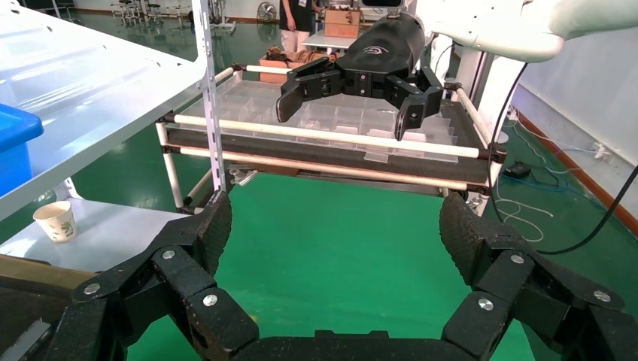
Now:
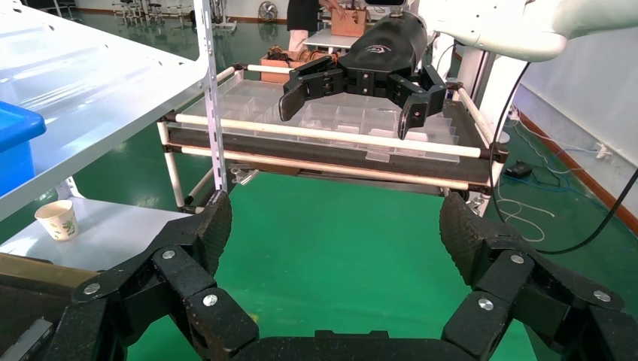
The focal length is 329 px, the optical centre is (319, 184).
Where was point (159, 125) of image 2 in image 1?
[158, 125]
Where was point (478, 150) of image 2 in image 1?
[476, 151]
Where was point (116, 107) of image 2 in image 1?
[114, 108]
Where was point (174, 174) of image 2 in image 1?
[172, 175]
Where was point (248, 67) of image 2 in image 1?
[247, 67]
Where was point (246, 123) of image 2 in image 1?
[244, 124]
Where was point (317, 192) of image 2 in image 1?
[316, 192]
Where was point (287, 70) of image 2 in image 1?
[286, 71]
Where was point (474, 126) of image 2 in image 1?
[472, 127]
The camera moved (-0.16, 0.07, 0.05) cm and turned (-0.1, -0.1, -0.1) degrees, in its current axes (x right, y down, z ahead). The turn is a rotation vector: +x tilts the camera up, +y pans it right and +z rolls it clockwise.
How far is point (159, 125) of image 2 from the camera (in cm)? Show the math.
Same point in image 1: (158, 125)
Lens distortion: small
With the camera's turn undone = (158, 125) rotated by (0.1, 0.1, 0.1) degrees = (159, 124)
Parallax in y = 124 - 125 = -1 px, too small to triangulate
Depth by eye ≈ 108.2 cm
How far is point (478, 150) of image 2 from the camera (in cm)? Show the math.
Same point in image 1: (476, 151)
Lens distortion: small
With the camera's turn undone = (476, 151) rotated by (0.1, 0.1, 0.1) degrees = (477, 151)
Parallax in x = 477 - 478 = -1 px, too small to triangulate
Depth by eye ≈ 90.5 cm
